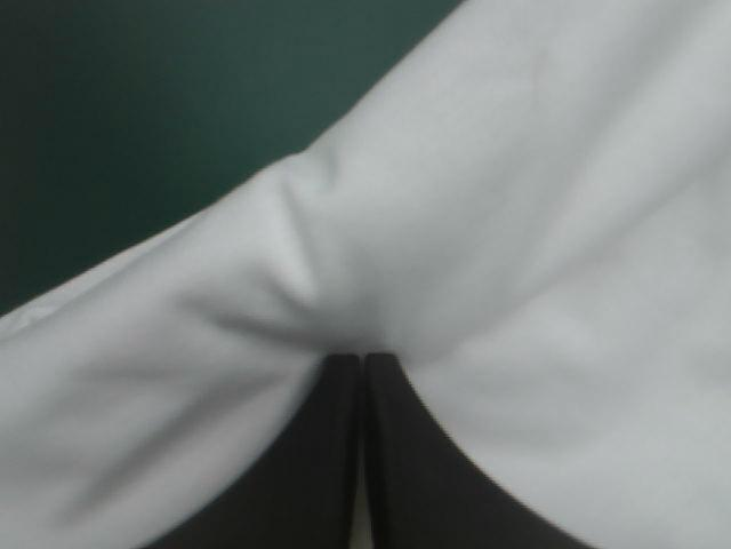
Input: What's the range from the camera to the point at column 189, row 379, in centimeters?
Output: About 11 centimeters.
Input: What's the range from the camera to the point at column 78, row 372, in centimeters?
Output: About 11 centimeters.
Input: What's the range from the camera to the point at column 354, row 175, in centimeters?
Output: About 11 centimeters.
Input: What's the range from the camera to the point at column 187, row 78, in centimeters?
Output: About 12 centimeters.
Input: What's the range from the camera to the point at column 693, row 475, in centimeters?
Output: About 12 centimeters.
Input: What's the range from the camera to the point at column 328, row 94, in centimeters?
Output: About 12 centimeters.
